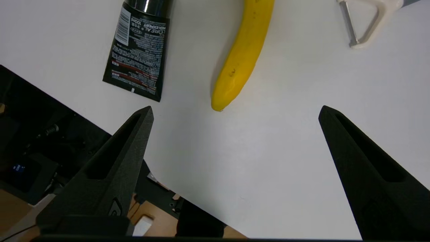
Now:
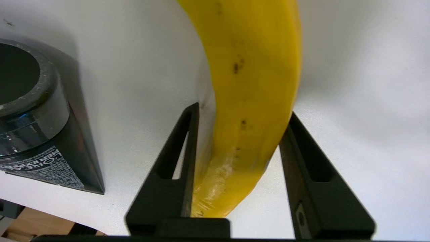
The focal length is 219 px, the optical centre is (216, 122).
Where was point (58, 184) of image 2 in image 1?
[151, 60]
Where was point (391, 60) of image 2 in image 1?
out of view
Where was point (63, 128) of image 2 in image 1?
[168, 21]
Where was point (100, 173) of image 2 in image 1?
[163, 77]
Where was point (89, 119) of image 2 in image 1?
[170, 34]
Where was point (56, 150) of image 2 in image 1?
[165, 27]
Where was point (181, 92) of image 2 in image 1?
[219, 15]
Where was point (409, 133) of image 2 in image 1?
[322, 36]
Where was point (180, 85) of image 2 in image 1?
[218, 11]
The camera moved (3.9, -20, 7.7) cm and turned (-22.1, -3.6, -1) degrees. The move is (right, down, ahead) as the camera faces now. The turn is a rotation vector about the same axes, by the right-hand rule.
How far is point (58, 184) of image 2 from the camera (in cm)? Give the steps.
In image 1: (151, 60)
Lens distortion: small
With the camera's turn undone = (151, 60) rotated by (22.1, 3.6, 1) degrees = (156, -47)
Disparity in y = -47 - 184 = -231 px
Pixels from centre = -47 - 122 = -169 px
Depth = (focal length · move down - pixels from centre · move ahead) / disparity = (219 · (-20) - (-169) · 7.7) / (-231) = (-4380 - (-1301.3)) / (-231) = -3078.7 / (-231) = 13.3 cm
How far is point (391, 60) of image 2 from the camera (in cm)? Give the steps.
In image 1: out of view, so can't triangulate
Depth by eye ≈ 9.7 cm
